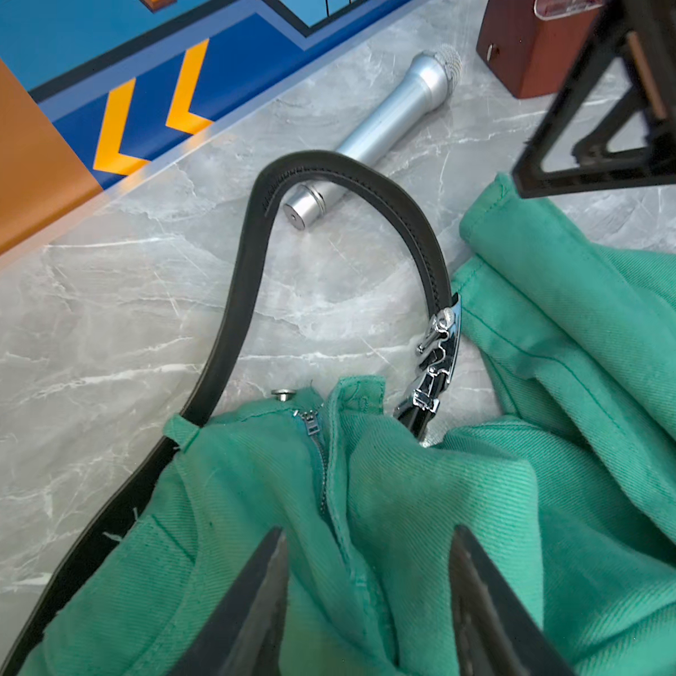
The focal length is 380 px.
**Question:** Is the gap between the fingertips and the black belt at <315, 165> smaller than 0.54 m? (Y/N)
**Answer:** Y

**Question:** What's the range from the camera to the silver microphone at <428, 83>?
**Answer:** 0.362 m

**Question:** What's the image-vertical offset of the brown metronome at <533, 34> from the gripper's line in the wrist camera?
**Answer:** Up: 0.162 m

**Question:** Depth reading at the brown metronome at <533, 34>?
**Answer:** 0.363 m

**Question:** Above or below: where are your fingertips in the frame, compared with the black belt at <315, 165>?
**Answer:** Below

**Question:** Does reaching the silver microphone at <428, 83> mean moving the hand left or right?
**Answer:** Right

